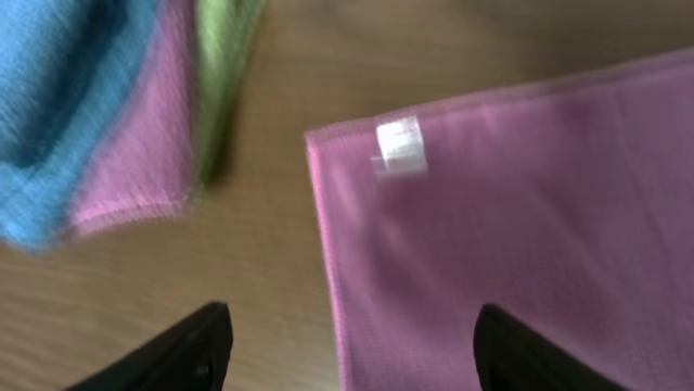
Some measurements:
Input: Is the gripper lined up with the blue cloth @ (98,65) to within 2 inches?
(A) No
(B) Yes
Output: A
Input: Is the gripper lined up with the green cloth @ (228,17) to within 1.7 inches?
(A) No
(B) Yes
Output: A
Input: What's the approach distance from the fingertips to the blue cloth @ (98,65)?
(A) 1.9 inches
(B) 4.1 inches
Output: B
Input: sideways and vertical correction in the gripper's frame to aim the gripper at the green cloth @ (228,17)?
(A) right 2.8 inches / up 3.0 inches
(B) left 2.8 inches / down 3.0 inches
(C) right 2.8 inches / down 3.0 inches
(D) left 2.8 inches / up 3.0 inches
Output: D
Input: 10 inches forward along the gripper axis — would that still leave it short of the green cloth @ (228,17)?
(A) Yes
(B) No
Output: B
